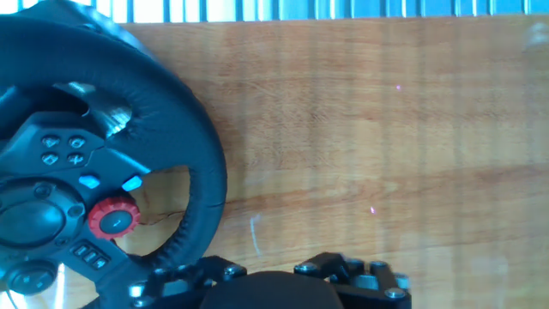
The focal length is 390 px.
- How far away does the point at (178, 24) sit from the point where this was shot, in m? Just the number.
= 0.427
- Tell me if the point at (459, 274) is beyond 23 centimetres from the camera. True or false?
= True
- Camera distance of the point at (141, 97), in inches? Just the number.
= 9.4
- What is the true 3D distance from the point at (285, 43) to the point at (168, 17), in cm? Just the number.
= 13.2
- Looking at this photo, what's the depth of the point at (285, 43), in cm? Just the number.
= 42.9
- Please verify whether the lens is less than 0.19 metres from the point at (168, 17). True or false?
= False
